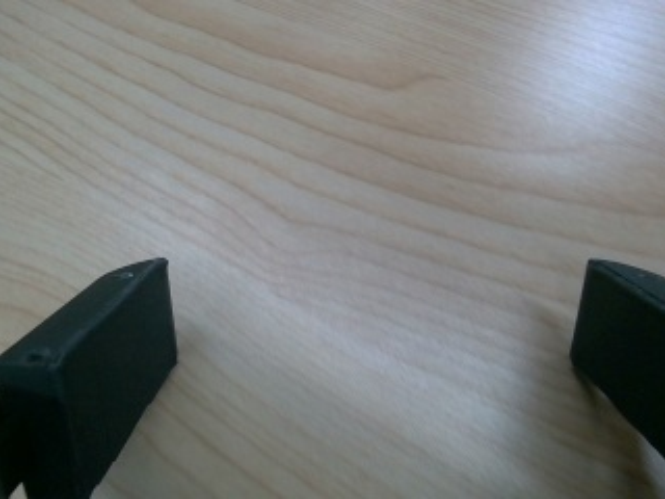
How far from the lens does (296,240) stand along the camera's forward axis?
11.2cm

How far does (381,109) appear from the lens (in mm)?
132

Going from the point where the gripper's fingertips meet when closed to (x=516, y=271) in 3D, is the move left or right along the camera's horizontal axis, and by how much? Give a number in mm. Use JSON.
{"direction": "right", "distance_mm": 34}

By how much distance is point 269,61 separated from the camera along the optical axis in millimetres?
142

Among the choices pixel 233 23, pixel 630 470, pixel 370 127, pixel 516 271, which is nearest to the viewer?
pixel 630 470

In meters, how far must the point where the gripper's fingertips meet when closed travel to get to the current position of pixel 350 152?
0.036

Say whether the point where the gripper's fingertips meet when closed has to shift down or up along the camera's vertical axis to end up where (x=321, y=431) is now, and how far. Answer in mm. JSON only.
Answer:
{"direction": "down", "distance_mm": 30}

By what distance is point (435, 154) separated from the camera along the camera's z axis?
124 millimetres

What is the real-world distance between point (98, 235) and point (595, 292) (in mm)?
111

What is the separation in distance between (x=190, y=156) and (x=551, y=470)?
114 mm

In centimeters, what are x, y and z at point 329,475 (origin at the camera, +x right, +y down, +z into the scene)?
(-0.1, 4.4, 8.8)

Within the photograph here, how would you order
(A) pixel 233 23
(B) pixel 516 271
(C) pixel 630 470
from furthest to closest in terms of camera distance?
(A) pixel 233 23
(B) pixel 516 271
(C) pixel 630 470

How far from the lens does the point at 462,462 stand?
8.8cm

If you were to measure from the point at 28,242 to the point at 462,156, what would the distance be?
0.376 feet

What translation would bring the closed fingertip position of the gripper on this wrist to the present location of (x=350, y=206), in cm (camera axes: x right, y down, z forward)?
(-0.5, -1.7, 0.4)

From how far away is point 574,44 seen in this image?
0.145 meters

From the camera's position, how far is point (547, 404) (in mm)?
93

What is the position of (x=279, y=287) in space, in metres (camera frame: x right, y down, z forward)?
(-0.012, 0.009, 0.106)

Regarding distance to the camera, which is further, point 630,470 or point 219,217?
point 219,217

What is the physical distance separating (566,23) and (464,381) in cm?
12.8

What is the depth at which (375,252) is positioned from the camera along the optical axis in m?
0.110

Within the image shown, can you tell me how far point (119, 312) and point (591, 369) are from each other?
8.9cm

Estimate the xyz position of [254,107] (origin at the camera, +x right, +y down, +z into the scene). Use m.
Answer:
(-0.023, -0.042, 0.133)

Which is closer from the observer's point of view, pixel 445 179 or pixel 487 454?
pixel 487 454

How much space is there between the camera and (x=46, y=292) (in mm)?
106
